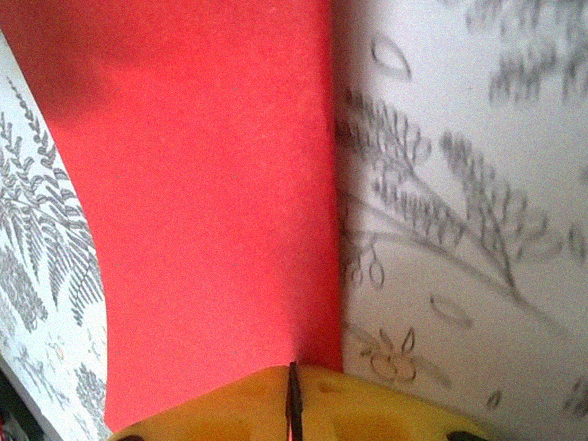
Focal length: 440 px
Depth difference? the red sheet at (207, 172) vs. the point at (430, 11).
by 1.5 inches
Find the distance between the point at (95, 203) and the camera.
About 5.1 inches from the camera.
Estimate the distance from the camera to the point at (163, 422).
Its depth is about 2.6 inches.
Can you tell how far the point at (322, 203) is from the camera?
Somewhere near 2.9 inches.
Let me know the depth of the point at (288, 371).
3.3 inches, roughly.
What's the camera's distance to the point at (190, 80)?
Approximately 3.3 inches.
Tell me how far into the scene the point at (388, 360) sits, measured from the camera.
It's 3.0 inches away.
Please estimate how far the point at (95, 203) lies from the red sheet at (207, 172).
Somewhere around 2.3 inches.
